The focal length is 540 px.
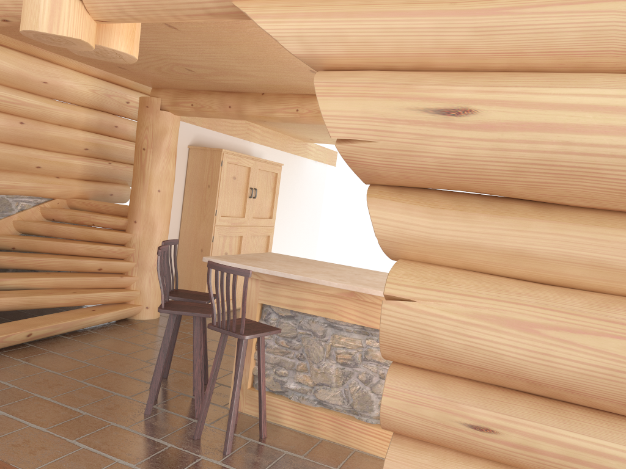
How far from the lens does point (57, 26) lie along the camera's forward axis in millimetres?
3080

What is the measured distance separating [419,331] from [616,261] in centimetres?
78

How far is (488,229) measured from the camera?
2.22m

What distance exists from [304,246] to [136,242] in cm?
527

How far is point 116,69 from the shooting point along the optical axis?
614cm

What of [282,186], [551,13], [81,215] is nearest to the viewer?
[551,13]

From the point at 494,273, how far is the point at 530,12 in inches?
41.0

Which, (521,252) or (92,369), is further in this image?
(92,369)

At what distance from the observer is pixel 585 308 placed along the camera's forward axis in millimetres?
2022

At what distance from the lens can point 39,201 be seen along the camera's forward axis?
7.28 metres

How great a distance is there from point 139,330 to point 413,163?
5271mm

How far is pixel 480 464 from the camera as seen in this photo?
7.26 feet

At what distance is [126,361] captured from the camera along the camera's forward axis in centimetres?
547

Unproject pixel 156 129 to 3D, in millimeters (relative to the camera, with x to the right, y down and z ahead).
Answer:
(-2037, -1362, 7043)

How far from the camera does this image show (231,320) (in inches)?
163

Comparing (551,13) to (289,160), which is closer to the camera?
(551,13)

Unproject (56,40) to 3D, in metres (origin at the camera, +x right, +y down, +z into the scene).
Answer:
(-1.53, -1.16, 3.24)

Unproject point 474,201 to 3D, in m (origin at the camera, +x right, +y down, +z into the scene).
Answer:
(0.69, -0.14, 2.31)

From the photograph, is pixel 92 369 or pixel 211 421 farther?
pixel 92 369

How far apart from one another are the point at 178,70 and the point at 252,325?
3.13 meters

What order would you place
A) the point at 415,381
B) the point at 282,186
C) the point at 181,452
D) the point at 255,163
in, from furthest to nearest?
the point at 282,186, the point at 255,163, the point at 181,452, the point at 415,381

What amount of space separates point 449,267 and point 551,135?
0.69m

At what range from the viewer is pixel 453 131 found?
7.03 ft
